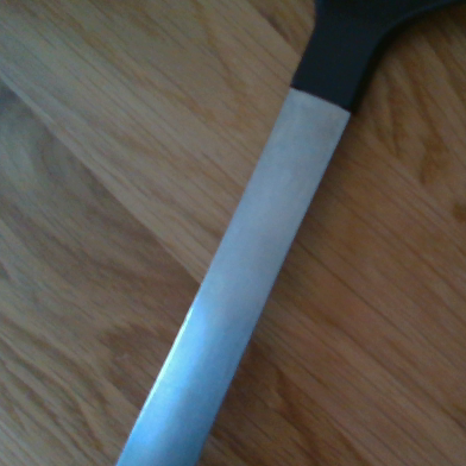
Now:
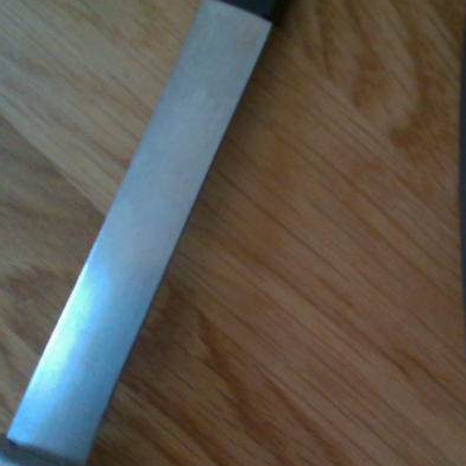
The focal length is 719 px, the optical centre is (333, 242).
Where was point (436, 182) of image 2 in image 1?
out of view
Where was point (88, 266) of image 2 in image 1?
[184, 329]
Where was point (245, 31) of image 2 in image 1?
[326, 120]
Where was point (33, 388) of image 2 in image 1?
[133, 438]
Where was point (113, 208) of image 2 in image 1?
[207, 277]
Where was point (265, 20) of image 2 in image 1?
[344, 111]
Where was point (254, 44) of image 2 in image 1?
[334, 131]
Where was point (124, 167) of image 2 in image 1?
[215, 237]
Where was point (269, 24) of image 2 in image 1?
[347, 114]
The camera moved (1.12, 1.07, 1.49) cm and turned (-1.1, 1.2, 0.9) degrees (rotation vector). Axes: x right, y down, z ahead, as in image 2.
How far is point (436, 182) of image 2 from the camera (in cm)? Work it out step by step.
Same point in image 1: out of view, so can't triangulate
Depth by eye ≈ 14.0 cm
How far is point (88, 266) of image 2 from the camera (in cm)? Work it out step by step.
Same point in image 1: (184, 329)
Lens distortion: small
Without the rotation = (184, 329) rotated by (1.1, -1.2, -0.9) degrees = (170, 318)
Parallax in x = 170 - 88 = 82 px
Pixels from centre = 170 - 333 = -163 px
Depth = (focal length * move right - pixels from centre * move ahead) / parallax = (719 * 1.12 - (-163) * 1.49) / 82 = (805.28 - (-242.87)) / 82 = 1048.15 / 82 = 12.8 cm
